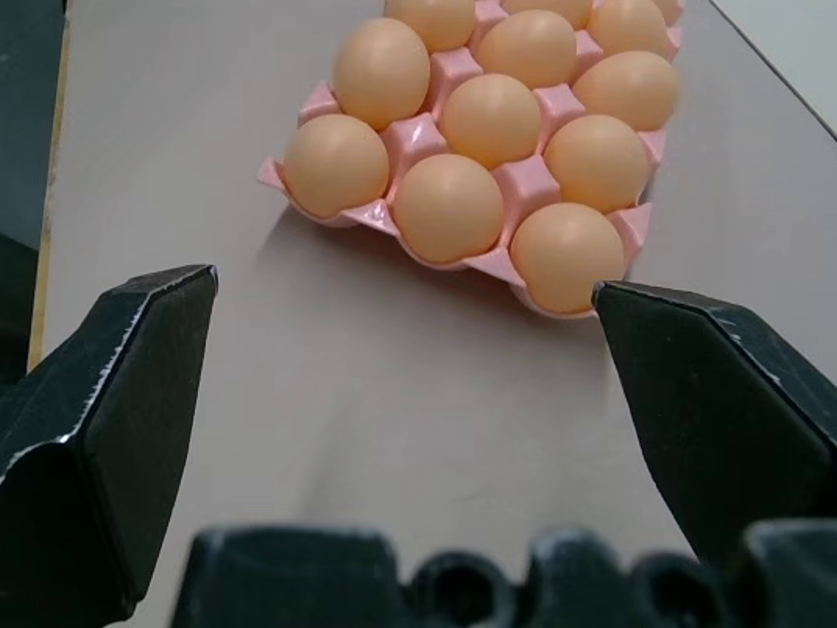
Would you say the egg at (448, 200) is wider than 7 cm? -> no
